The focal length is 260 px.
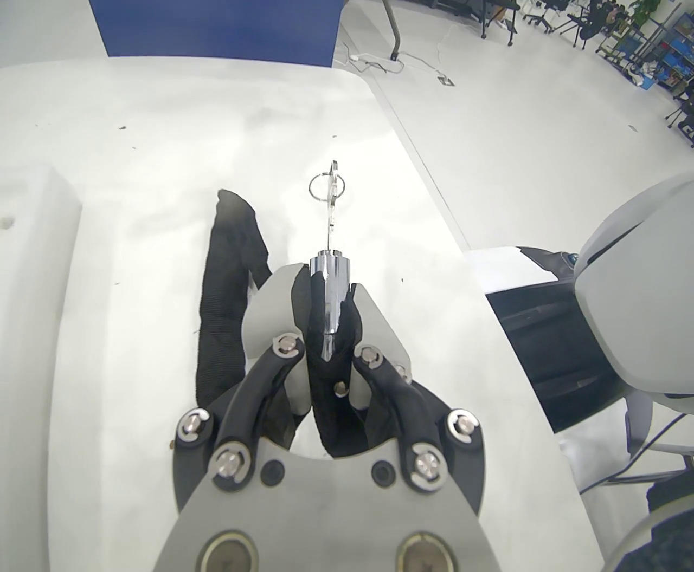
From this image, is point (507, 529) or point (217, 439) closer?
point (217, 439)

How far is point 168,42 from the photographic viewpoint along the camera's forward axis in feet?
1.327

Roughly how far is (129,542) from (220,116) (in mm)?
419

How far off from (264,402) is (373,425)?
3.6 cm

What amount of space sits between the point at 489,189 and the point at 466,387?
1.628 meters

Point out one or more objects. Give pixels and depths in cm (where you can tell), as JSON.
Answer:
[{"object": "silver key", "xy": [330, 201]}, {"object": "lock", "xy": [327, 304], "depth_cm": 11.4}]

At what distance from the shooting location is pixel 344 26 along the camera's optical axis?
2176 mm

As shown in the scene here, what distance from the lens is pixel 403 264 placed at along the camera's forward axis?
0.266 metres

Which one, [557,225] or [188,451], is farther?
[557,225]

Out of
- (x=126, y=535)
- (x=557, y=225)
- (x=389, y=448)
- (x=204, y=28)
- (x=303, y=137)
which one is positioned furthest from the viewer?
(x=557, y=225)

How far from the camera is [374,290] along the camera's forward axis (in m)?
0.245

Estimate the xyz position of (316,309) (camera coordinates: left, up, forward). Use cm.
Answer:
(0.7, -0.8, 11.4)

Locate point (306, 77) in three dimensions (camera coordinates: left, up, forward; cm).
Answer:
(4.3, 35.3, 41.6)

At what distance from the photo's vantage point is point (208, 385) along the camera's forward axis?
6.95 inches

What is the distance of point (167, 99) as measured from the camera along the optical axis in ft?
1.065

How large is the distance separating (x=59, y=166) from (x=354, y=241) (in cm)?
31.5

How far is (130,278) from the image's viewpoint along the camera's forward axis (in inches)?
8.14

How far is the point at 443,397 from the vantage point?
20.7 centimetres
